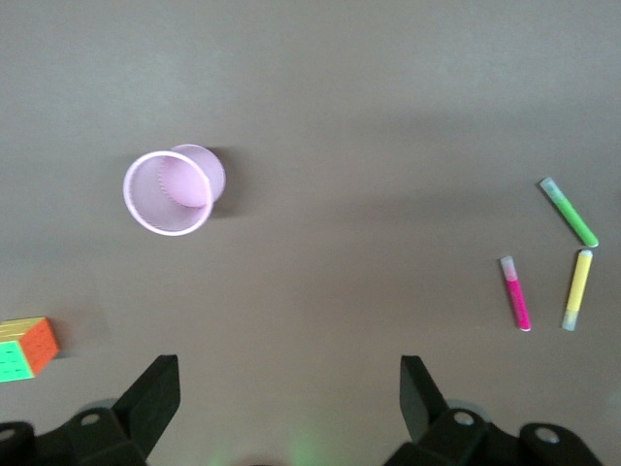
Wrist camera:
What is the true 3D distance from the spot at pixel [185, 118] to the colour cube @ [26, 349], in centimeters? 36.9 centimeters
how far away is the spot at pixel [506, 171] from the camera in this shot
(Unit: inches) 19.6 inches
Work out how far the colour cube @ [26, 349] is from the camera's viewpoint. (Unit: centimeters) 49.2 centimeters
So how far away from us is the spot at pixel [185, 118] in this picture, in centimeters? 45.5 centimeters
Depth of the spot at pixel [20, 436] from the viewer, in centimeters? 9.7 centimeters
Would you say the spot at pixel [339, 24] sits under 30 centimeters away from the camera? No
